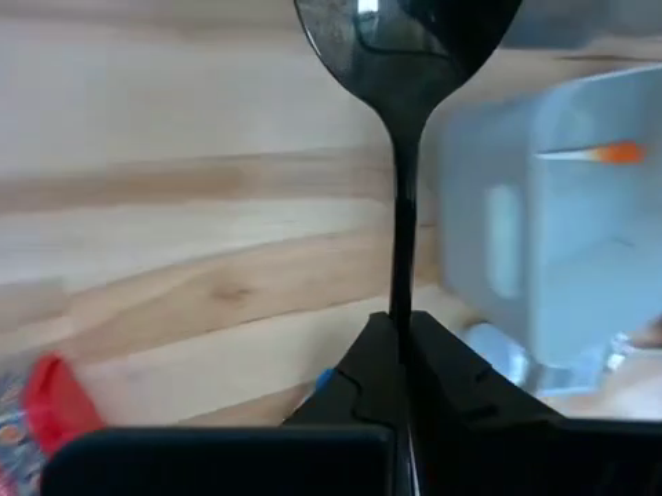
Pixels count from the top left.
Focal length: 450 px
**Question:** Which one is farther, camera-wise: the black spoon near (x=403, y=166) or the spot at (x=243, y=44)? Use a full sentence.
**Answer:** Of the black spoon near (x=403, y=166) and the spot at (x=243, y=44), the one sitting further away is the spot at (x=243, y=44).

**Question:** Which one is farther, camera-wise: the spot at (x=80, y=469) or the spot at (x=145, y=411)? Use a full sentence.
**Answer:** Of the spot at (x=80, y=469) and the spot at (x=145, y=411), the one sitting further away is the spot at (x=145, y=411).

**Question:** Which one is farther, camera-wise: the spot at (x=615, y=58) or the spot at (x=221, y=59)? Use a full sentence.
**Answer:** Of the spot at (x=615, y=58) and the spot at (x=221, y=59), the one sitting further away is the spot at (x=615, y=58).

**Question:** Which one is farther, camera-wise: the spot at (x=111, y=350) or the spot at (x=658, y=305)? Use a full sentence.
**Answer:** Of the spot at (x=111, y=350) and the spot at (x=658, y=305), the one sitting further away is the spot at (x=658, y=305).

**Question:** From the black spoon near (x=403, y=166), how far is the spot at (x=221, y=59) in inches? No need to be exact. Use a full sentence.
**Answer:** A string stretched from the black spoon near (x=403, y=166) to the spot at (x=221, y=59) would measure 5 inches.

